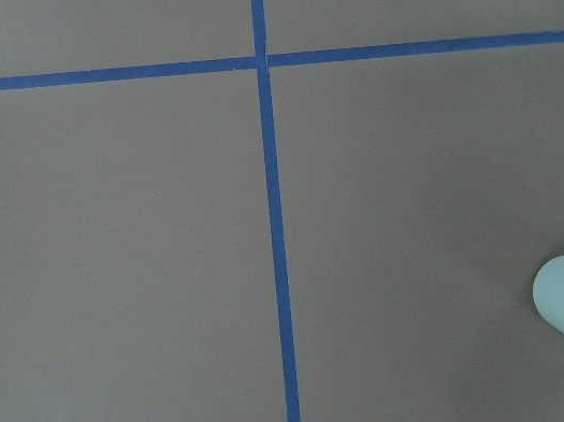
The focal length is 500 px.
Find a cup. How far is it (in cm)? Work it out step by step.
Position in the image: (559, 295)
Edges: (552, 258), (552, 326)
Size in the image = 326 − 258 = 68 px
Physical size ≈ 5.1 cm
Distance from the camera = focal length × physical size / size in the image = 500 × 5.1 / 68 = 37.5 cm
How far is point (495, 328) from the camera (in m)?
0.384
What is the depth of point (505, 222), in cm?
38.7
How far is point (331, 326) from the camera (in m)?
0.386
